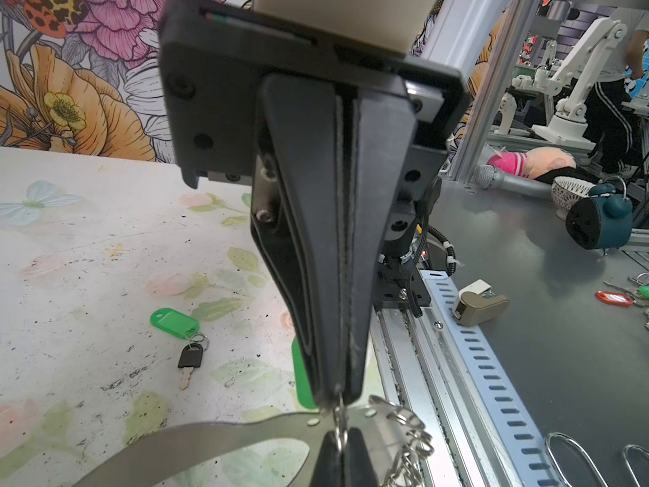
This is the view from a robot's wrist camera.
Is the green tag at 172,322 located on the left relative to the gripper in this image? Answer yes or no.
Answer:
Yes
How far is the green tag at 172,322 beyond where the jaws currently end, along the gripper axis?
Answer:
7.5in
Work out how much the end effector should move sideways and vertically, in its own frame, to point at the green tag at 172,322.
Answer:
Left: 6.5in; down: 3.6in
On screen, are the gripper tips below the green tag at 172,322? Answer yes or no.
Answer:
Yes
